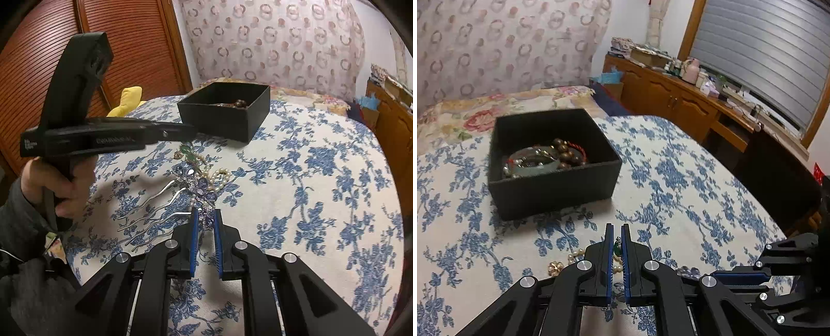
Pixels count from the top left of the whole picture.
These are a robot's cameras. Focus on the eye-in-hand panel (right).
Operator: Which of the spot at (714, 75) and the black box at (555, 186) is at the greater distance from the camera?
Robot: The spot at (714, 75)
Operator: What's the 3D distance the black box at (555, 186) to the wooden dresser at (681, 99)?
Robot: 1.42 m
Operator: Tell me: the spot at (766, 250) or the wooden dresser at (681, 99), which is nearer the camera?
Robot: The spot at (766, 250)
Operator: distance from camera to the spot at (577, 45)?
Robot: 1.65 m
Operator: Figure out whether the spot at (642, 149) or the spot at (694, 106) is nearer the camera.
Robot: The spot at (642, 149)
